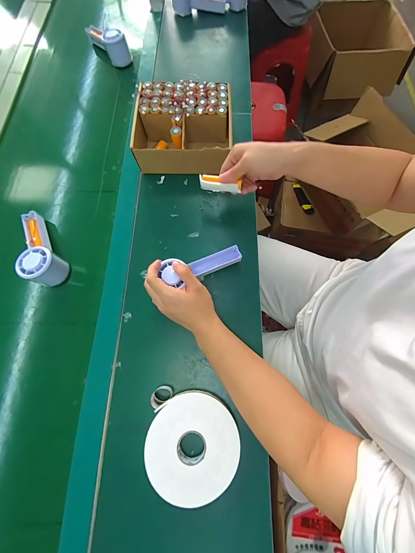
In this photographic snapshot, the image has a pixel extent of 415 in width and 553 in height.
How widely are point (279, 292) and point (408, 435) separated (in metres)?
0.40

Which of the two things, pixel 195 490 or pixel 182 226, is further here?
pixel 182 226

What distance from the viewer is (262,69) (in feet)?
4.13

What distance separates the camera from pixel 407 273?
0.844ft

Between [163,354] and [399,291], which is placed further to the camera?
[163,354]

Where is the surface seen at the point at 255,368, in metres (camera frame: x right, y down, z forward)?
(0.071, 0.134, 0.360)

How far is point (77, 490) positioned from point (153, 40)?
40.08 inches

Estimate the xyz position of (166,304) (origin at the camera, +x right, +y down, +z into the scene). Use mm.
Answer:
(-61, 39, 361)

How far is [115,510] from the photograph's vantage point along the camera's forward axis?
39.3 cm

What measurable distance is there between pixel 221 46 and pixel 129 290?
2.366 ft

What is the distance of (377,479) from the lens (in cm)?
23.5

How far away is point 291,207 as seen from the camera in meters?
0.90

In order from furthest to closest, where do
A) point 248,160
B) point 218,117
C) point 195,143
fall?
point 195,143 > point 218,117 > point 248,160

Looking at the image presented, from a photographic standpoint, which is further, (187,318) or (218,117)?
(218,117)

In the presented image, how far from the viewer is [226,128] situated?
472 millimetres

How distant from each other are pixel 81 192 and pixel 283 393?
0.55m

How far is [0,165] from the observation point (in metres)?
0.82

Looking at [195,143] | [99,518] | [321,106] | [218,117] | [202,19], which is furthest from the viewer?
[321,106]

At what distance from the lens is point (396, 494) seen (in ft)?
0.73

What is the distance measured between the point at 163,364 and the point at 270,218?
1004 millimetres

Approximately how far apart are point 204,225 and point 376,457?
0.41 m

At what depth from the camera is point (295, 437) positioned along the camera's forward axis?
32.3cm

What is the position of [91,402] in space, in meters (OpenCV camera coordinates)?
(-0.193, 0.207, 0.427)
